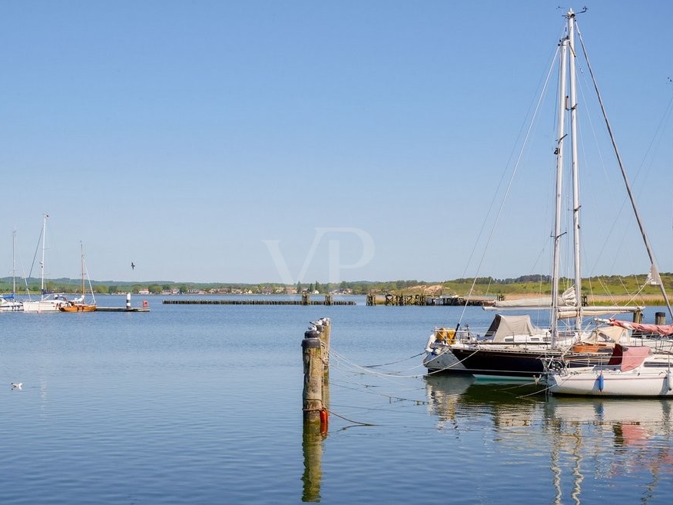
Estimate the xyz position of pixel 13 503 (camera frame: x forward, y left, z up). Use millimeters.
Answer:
(16501, 6282, -4887)

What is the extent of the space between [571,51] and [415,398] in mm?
19350

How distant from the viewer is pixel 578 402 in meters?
33.0

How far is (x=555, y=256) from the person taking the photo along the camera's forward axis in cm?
3944

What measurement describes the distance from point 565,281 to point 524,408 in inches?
768

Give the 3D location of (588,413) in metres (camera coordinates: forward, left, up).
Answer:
(30.16, -8.83, -5.65)

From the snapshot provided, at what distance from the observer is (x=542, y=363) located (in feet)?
126

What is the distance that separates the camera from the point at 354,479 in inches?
746

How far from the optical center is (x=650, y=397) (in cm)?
3319

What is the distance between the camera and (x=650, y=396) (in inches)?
1304

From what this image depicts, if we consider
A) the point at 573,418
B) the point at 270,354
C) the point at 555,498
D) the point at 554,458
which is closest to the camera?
the point at 555,498

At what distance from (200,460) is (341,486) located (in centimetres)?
427

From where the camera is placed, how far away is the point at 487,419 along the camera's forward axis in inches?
1139

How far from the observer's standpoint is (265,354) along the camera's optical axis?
56256 mm

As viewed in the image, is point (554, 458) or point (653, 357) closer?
point (554, 458)

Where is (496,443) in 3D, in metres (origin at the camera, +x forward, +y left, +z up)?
(24.03, -4.48, -5.33)

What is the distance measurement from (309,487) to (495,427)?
10.4m

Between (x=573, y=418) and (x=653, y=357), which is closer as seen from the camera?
(x=573, y=418)

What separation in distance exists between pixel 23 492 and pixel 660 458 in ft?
50.2

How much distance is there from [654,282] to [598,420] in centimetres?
1606

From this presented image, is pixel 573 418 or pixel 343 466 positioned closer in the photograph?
pixel 343 466

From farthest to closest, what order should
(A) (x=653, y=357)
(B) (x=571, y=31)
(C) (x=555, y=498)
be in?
(B) (x=571, y=31), (A) (x=653, y=357), (C) (x=555, y=498)

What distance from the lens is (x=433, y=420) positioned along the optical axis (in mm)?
28184
